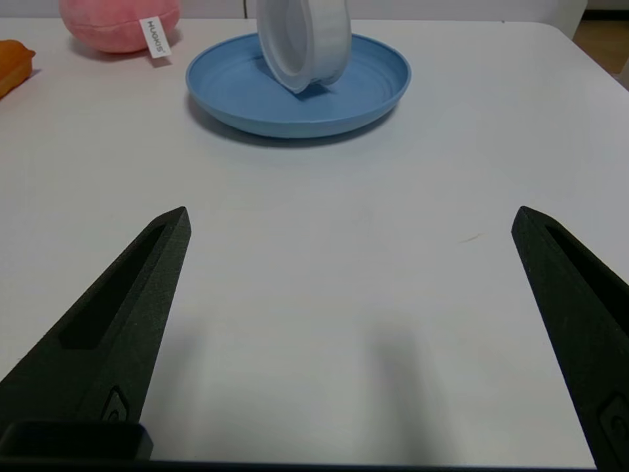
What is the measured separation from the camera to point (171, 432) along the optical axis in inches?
7.04

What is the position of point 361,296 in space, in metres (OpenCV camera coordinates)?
(0.025, 0.033, 0.231)

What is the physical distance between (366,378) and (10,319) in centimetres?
18.6

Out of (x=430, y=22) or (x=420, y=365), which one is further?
(x=430, y=22)

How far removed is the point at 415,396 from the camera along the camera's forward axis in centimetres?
19.0

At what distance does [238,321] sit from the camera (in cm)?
21.9

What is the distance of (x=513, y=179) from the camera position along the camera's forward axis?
0.307 m

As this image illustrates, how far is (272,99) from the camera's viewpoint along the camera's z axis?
0.388m

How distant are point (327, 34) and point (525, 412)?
0.943ft

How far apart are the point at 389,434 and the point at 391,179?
18.0cm

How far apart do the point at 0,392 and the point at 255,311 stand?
0.162 m

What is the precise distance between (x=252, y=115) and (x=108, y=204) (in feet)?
0.474

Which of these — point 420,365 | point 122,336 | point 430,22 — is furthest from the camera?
point 430,22

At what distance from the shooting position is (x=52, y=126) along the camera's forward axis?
361 millimetres

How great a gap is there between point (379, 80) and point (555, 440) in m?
0.331

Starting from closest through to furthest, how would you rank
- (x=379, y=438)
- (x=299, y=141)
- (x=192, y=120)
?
(x=379, y=438)
(x=299, y=141)
(x=192, y=120)

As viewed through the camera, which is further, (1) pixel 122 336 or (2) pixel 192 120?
(2) pixel 192 120

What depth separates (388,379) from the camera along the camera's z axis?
19.6cm

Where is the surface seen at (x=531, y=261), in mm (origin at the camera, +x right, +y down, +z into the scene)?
(55, 7, 108)

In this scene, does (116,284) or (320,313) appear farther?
(320,313)

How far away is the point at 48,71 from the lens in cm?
43.9

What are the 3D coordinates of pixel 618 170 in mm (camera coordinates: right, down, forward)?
(228, -49, 316)

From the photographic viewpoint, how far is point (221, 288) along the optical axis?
0.771ft
